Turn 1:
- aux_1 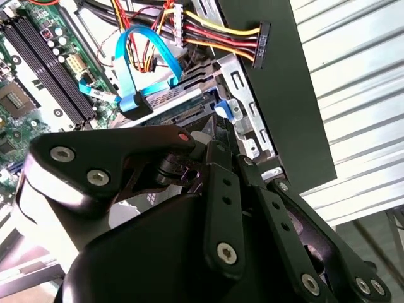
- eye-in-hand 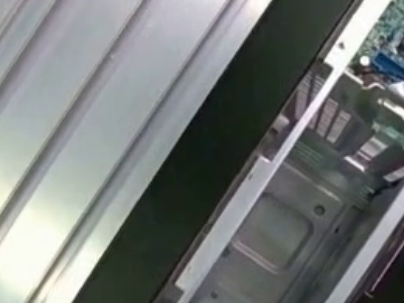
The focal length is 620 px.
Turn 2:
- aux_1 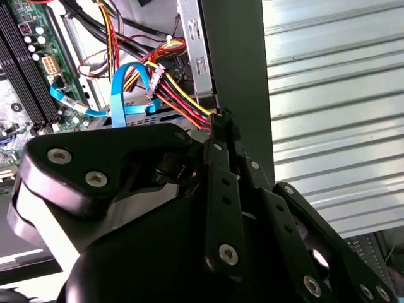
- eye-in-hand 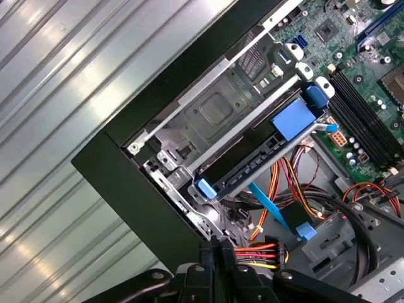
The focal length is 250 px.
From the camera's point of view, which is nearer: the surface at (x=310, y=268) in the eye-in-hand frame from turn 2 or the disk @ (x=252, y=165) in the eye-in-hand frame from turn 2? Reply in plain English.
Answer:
It's the disk @ (x=252, y=165) in the eye-in-hand frame from turn 2.
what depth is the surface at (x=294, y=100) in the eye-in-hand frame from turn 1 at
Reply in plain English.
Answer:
Roughly 17.7cm from the viewpoint.
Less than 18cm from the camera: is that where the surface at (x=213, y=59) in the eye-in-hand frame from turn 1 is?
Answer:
nope
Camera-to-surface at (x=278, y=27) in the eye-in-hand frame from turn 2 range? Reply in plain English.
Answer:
I'd say 30.8cm.
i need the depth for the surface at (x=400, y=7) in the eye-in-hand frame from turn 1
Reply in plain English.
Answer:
Looks like 33.0cm.
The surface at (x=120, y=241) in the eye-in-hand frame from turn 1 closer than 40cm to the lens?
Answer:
yep
